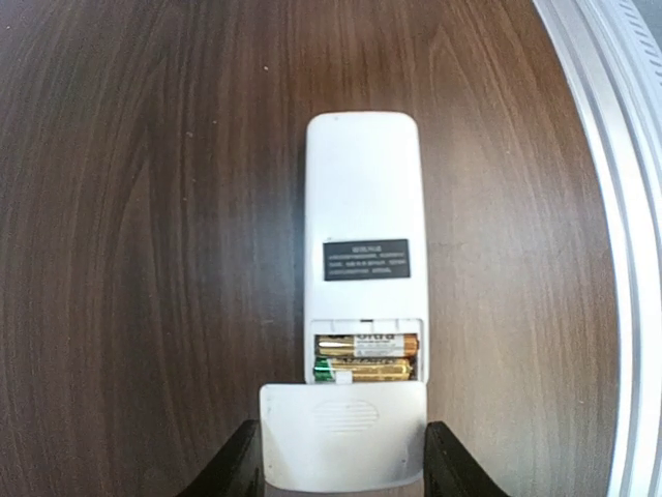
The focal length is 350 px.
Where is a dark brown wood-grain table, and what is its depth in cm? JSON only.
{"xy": [134, 207], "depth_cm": 17.8}
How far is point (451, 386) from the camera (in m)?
0.15
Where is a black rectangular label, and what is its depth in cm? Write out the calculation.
Position in the image: (366, 259)
Edge pixels: (324, 262), (409, 258)
Size in pixels = sqrt((409 - 324)^2 + (262 - 258)^2) = 85 px
Physical size ≈ 3.6 cm
Distance from the camera = focal length * physical size / size in pixels = 350 * 3.6 / 85 = 14.8 cm
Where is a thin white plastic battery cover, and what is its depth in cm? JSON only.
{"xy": [343, 430], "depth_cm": 8.9}
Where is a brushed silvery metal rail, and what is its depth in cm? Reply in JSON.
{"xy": [621, 207], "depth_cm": 16.2}
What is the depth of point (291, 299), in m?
0.17
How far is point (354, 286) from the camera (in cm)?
14.7
